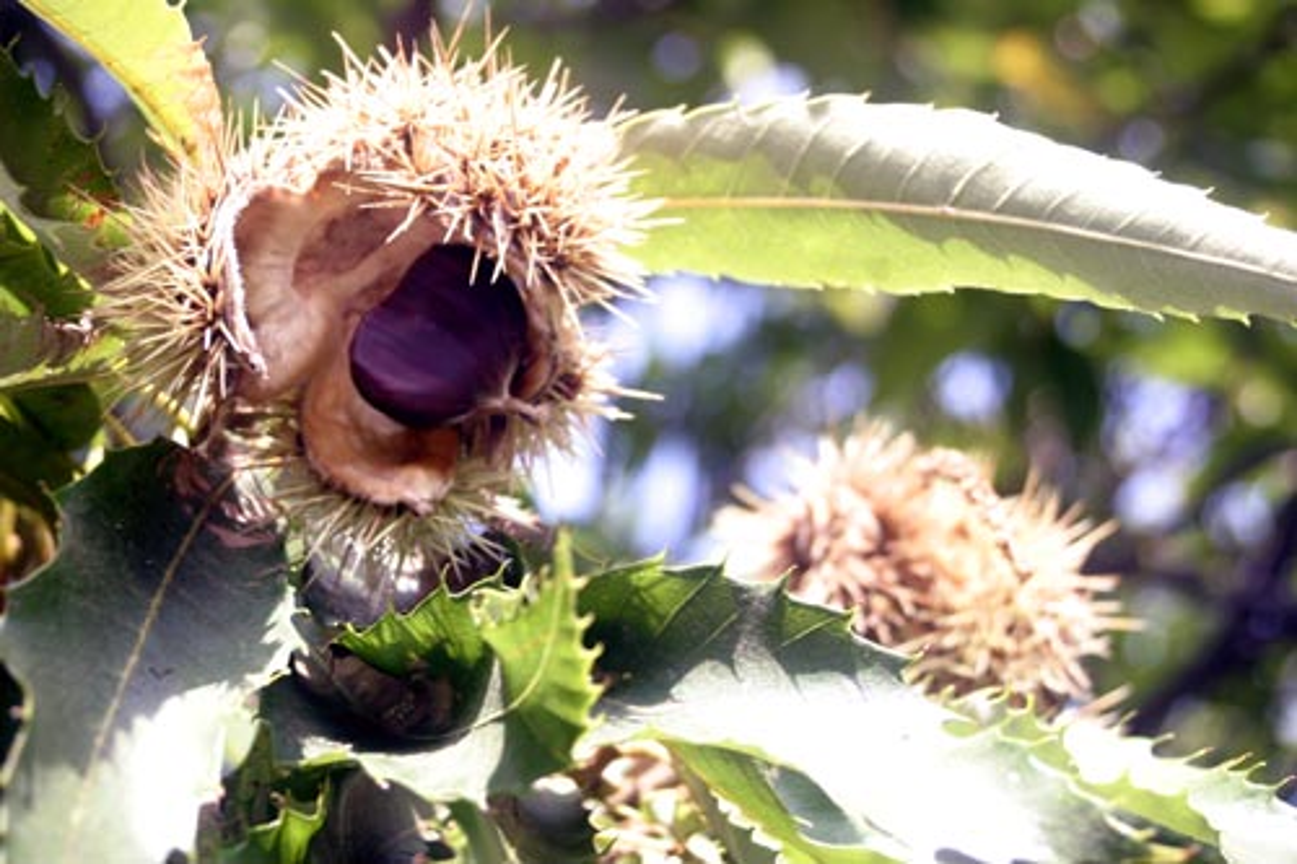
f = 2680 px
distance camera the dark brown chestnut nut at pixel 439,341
Its depth is about 35.4 cm.
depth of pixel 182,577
About 33.1 cm.
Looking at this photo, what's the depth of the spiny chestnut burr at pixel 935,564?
I'd estimate 43.3 cm.
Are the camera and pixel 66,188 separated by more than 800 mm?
No.
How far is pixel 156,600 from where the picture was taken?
32.4 cm from the camera.
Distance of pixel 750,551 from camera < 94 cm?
Yes.
